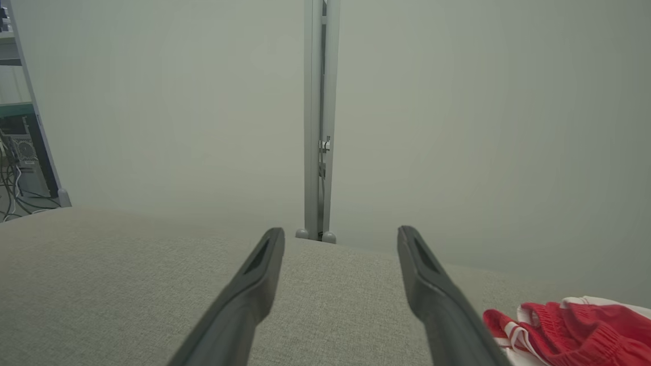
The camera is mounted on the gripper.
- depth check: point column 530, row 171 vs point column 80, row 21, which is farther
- Point column 80, row 21.
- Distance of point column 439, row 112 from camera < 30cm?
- No.
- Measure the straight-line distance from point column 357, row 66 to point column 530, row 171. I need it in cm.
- 42.2cm.
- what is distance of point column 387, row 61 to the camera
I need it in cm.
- 60.3cm.
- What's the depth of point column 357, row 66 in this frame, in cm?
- 62.7cm.
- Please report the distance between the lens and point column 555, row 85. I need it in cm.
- 51.1cm.
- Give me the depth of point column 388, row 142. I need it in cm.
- 63.9cm.
